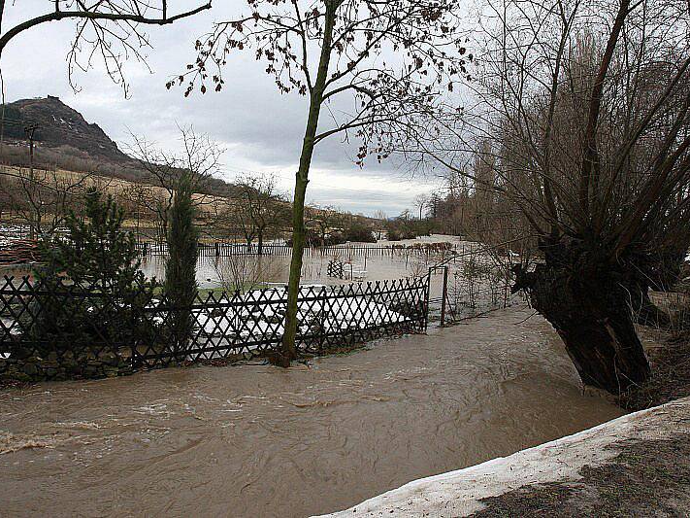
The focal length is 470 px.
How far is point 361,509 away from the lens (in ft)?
7.30

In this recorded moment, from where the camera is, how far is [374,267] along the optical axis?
24216 mm

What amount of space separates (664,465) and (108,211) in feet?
23.2

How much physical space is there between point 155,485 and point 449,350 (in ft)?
20.3

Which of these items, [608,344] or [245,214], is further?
[245,214]

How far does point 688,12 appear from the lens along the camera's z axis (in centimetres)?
497

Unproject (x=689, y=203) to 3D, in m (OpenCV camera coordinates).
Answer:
(4.45, -0.71, 6.02)

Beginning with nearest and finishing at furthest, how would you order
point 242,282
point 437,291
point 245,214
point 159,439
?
1. point 159,439
2. point 242,282
3. point 437,291
4. point 245,214

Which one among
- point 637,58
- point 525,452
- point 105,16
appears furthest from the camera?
point 637,58

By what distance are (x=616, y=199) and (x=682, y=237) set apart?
12.8ft

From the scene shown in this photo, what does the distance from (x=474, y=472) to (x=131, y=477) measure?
2.89m

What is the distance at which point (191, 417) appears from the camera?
5242 millimetres

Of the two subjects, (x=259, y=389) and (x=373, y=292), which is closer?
(x=259, y=389)

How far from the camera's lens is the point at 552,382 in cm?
732

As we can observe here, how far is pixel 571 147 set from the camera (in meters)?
6.21

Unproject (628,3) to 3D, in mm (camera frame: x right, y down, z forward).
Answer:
(3116, -2805, 5138)

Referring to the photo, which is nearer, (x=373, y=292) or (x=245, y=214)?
(x=373, y=292)

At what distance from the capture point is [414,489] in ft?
8.08

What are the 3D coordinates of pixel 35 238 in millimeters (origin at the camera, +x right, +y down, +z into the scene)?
(-10492, -689, 16121)

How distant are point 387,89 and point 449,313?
6.96 meters

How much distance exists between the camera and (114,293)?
269 inches

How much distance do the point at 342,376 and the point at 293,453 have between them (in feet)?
8.25

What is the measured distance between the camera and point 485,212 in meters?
8.81
